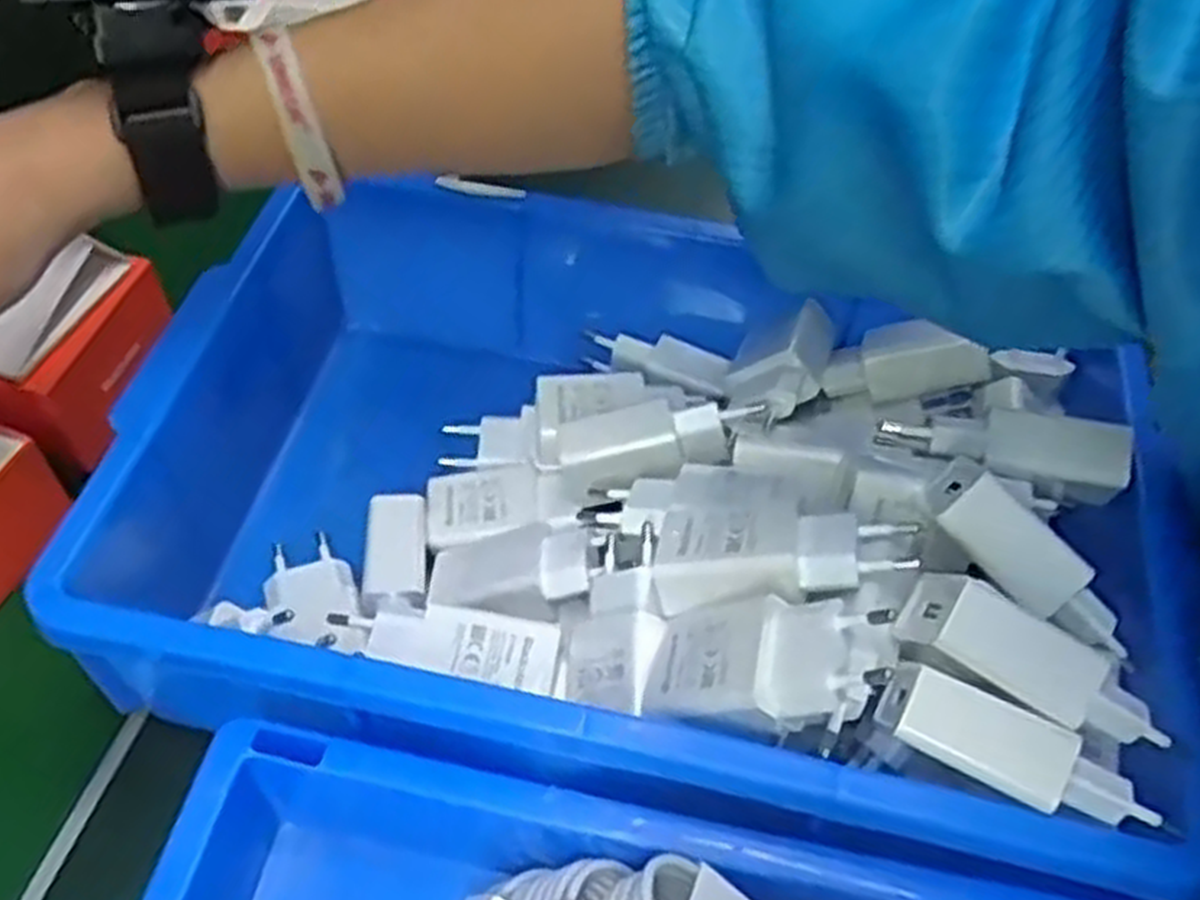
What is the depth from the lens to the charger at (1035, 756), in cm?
29.8
